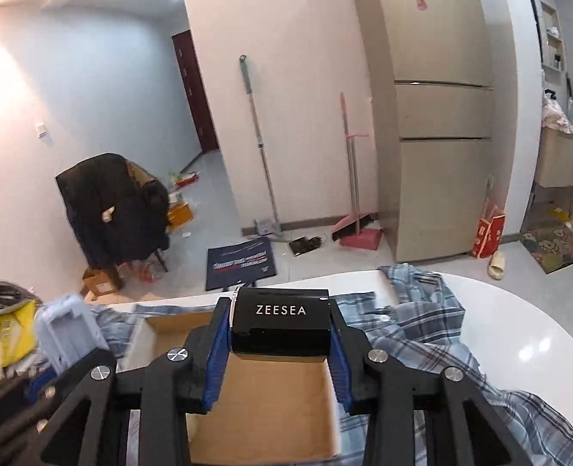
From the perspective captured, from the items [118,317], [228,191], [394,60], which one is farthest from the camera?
[228,191]

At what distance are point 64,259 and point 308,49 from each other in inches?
83.90

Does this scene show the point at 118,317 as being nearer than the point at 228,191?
Yes

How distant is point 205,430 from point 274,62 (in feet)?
5.101

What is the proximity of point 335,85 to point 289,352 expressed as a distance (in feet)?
4.960

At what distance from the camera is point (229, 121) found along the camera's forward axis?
144.9cm

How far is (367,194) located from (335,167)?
27.5 centimetres

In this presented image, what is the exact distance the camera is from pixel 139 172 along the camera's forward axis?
126.2 centimetres

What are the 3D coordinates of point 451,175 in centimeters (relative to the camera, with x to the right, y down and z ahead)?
(78.7, -27.6, 106.0)

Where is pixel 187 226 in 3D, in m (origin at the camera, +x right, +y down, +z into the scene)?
(-0.859, -0.060, 2.181)

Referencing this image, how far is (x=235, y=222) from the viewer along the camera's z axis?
2.077 m

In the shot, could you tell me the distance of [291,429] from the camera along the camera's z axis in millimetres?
214

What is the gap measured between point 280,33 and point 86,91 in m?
1.835

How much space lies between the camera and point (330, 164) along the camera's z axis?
156.0 cm

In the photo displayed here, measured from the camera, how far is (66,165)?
147.9 centimetres

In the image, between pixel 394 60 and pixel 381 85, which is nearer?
pixel 394 60

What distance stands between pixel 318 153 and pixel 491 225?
1114 millimetres

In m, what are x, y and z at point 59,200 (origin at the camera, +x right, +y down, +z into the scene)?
(-1.672, -0.248, 1.409)

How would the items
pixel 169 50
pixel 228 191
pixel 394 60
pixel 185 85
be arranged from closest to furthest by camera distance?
pixel 394 60, pixel 228 191, pixel 169 50, pixel 185 85

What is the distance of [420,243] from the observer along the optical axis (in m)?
1.293

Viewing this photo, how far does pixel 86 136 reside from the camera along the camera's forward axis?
1.692 m

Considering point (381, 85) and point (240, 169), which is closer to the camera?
point (381, 85)

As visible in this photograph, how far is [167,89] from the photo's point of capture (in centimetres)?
309.6
